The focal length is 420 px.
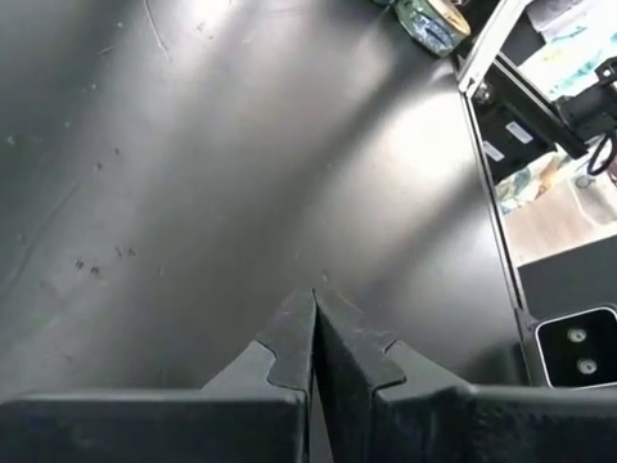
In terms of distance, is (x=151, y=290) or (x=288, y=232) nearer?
(x=151, y=290)

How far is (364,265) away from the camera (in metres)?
0.205

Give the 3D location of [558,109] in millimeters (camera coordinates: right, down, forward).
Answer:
(363, -177, 632)

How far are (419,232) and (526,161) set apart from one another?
1.548 feet

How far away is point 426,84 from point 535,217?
2.995 meters

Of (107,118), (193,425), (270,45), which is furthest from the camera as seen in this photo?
(270,45)

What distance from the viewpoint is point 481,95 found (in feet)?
1.889

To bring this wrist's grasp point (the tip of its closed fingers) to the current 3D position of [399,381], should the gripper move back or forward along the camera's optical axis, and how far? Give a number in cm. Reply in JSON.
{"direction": "back", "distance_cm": 4.8}

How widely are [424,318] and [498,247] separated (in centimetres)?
13.0

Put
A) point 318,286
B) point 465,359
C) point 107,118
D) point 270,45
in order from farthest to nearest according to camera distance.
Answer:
point 270,45
point 465,359
point 318,286
point 107,118

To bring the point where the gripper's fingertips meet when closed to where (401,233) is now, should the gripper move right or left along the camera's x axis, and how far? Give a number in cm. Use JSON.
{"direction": "right", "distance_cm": 5.0}

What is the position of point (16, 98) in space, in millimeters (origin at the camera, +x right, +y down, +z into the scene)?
(-99, -45, 133)

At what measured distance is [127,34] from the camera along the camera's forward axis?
7.15 inches

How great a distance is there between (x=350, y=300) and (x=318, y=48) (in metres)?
0.191

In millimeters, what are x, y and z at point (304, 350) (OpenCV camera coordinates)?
(-1, 20, 70)

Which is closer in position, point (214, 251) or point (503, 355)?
point (214, 251)

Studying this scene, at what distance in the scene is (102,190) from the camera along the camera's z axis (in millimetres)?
137

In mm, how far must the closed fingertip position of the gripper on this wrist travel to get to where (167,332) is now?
51

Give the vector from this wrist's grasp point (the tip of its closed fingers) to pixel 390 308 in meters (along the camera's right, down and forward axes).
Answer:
(0.037, 0.016, 0.091)

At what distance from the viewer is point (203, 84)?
0.646 ft

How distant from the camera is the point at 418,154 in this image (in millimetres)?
307

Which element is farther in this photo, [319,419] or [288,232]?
[288,232]

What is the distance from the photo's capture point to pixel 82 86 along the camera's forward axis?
0.152 m

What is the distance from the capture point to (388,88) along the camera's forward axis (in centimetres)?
33.5

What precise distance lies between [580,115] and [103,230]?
675 mm

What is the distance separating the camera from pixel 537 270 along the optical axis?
2210 mm

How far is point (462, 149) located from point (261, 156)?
0.229m
